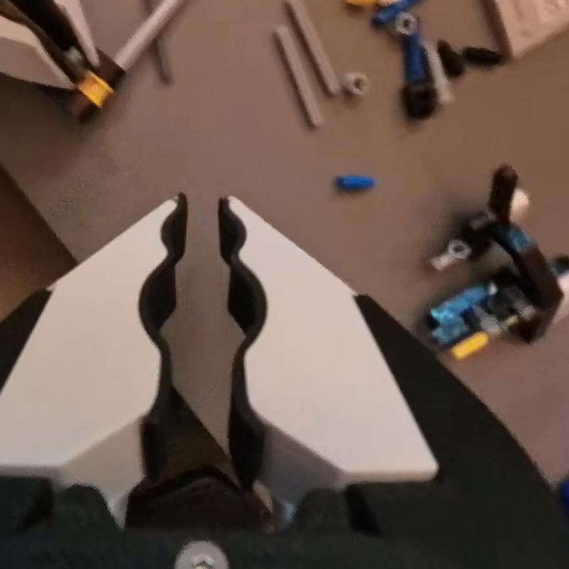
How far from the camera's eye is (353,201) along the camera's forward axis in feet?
0.699

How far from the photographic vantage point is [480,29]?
0.198m

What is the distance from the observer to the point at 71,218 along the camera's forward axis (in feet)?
0.598

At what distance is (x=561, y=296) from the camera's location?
0.217 m

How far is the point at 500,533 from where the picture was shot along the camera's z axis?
0.065 meters

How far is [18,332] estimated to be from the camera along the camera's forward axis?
79 millimetres

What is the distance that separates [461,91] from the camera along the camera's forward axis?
0.207m

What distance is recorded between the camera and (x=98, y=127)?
0.172m
